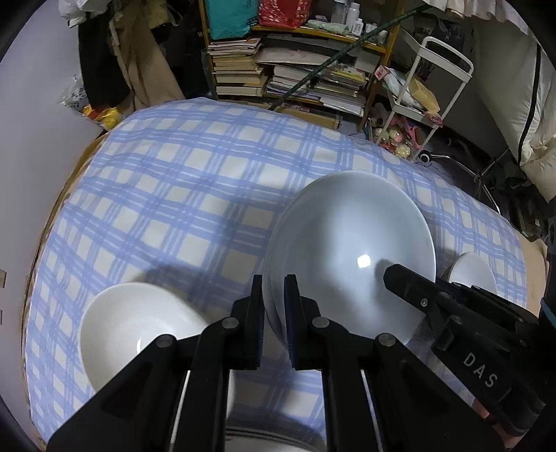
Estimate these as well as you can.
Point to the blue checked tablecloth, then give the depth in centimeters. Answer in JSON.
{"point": [180, 195], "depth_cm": 22.9}
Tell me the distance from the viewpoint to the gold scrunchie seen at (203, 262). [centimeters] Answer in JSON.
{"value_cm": null}
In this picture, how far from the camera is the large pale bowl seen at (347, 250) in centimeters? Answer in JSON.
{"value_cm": 15.0}
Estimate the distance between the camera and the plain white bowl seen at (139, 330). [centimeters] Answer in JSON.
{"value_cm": 14.1}
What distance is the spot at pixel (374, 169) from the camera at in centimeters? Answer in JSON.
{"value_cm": 25.1}
